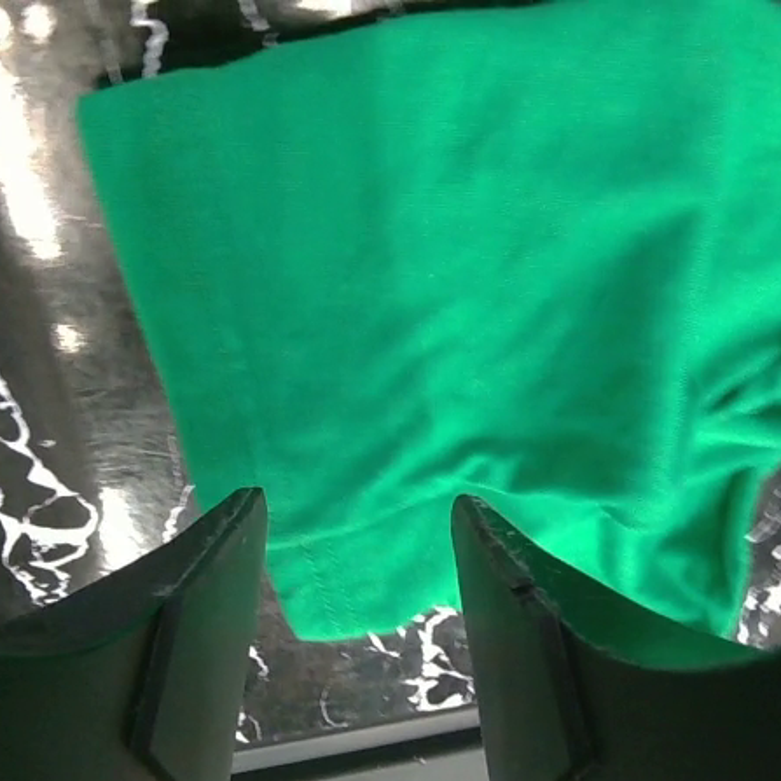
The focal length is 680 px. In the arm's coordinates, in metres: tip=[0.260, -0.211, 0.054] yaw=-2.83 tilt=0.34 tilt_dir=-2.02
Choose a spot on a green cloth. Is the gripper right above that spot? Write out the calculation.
Green cloth: pixel (565, 261)
Going straight down, the gripper lands at: (345, 472)
Error right in the picture ≈ 0.052 m
Error up in the picture ≈ 0.044 m
Picture right, in the arm's axes = (cos(yaw), sin(yaw)) = (cos(-2.83), sin(-2.83)) = (-0.952, -0.307)
Picture up, in the arm's axes = (-sin(yaw), cos(yaw)) = (0.307, -0.952)
Move = error right × picture right + error up × picture up = 0.052 × (-0.952, -0.307) + 0.044 × (0.307, -0.952) = (-0.036, -0.058) m
New position = tip + move = (0.260, -0.211) + (-0.036, -0.058) = (0.224, -0.269) m
Length of the move = √((-0.036)² + (-0.058)²) = 0.068 m
Lined up (within 0.02 m)? 0.068 ≥ 0.02, so no
